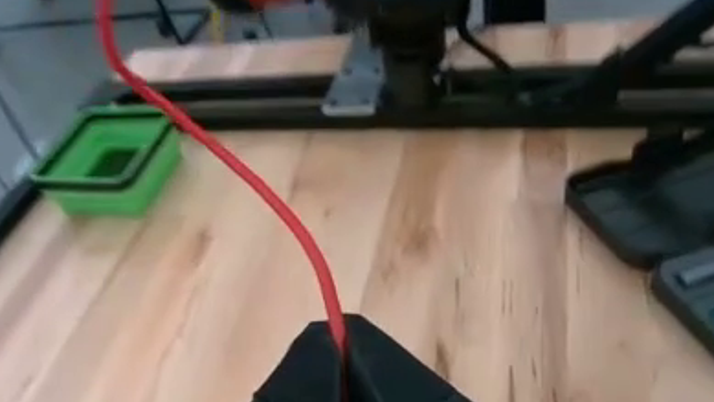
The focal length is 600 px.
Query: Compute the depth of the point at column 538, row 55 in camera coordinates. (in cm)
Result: Approximately 61.9 centimeters.
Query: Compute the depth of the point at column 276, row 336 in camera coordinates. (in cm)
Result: Approximately 40.9 centimeters.
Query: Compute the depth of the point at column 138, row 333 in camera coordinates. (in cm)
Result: Approximately 42.8 centimeters.
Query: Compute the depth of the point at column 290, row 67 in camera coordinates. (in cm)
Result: Approximately 67.6 centimeters.
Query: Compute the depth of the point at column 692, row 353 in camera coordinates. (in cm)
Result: Approximately 36.3 centimeters.
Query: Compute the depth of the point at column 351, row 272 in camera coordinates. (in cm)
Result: Approximately 44.5 centimeters.
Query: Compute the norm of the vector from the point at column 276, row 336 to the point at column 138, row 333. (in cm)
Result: approx 11.0 centimeters
